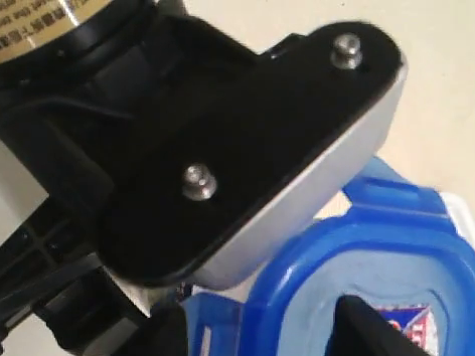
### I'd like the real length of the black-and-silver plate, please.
7.0 centimeters

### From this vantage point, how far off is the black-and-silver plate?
9.2 centimeters

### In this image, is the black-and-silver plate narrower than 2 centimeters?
No

